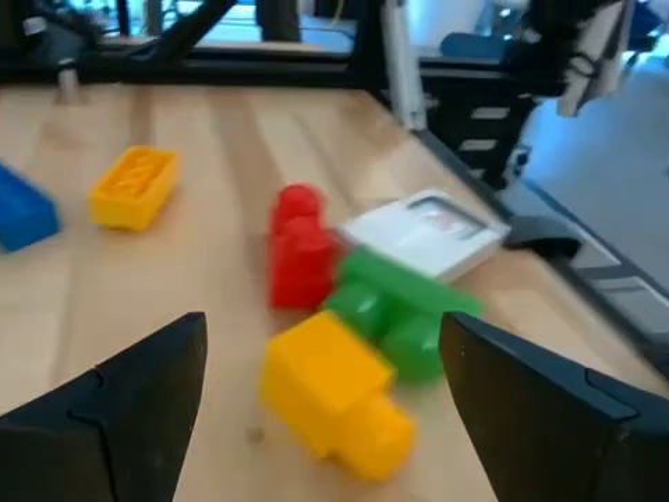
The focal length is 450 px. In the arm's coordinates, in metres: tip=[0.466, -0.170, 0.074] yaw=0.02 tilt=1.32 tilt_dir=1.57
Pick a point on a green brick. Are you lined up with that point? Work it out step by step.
Green brick: pixel (399, 314)
Going straight down, the gripper lands at: (298, 501)
Offset right in the picture ~ 0.042 m
Offset up in the picture ~ 0.070 m
Picture right, in the arm's axes = (cos(yaw), sin(yaw)) = (cos(0.02), sin(0.02)) = (1.000, 0.020)
Picture up, in the arm's axes = (-sin(yaw), cos(yaw)) = (-0.020, 1.000)
Move = offset right * picture right + offset up * picture up = 0.042 * (1.000, 0.020) + 0.070 * (-0.020, 1.000) = (0.041, 0.071) m
Goal = tip + move = (0.466, -0.170) + (0.041, 0.071) = (0.507, -0.099) m
Distance to move = sqrt(0.041**2 + 0.071**2) = 0.082 m
Lined up (within 0.02 m)? 0.082 >= 0.02, so no
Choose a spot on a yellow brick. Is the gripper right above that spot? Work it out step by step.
Yellow brick: pixel (336, 398)
Going straight down, the gripper lands at: (298, 501)
Offset right in the picture ~ 0.009 m
Offset up in the picture ~ 0.020 m
Picture right, in the arm's axes = (cos(yaw), sin(yaw)) = (cos(0.02), sin(0.02)) = (1.000, 0.020)
Picture up, in the arm's axes = (-sin(yaw), cos(yaw)) = (-0.020, 1.000)
Move = offset right * picture right + offset up * picture up = 0.009 * (1.000, 0.020) + 0.020 * (-0.020, 1.000) = (0.009, 0.020) m
Goal = tip + move = (0.466, -0.170) + (0.009, 0.020) = (0.475, -0.150) m
Distance to move = sqrt(0.009**2 + 0.020**2) = 0.022 m
Lined up (within 0.02 m)? 0.022 >= 0.02, so no
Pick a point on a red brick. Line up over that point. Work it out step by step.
Red brick: pixel (300, 248)
Going straight down, the gripper lands at: (298, 501)
Offset right in the picture ~ -0.003 m
Offset up in the picture ~ 0.095 m
Picture right, in the arm's axes = (cos(yaw), sin(yaw)) = (cos(0.02), sin(0.02)) = (1.000, 0.020)
Picture up, in the arm's axes = (-sin(yaw), cos(yaw)) = (-0.020, 1.000)
Move = offset right * picture right + offset up * picture up = -0.003 * (1.000, 0.020) + 0.095 * (-0.020, 1.000) = (-0.005, 0.095) m
Goal = tip + move = (0.466, -0.170) + (-0.005, 0.095) = (0.461, -0.075) m
Distance to move = sqrt((-0.005)**2 + 0.095**2) = 0.095 m
Already lined up (within 0.02 m)? 0.095 >= 0.02, so no
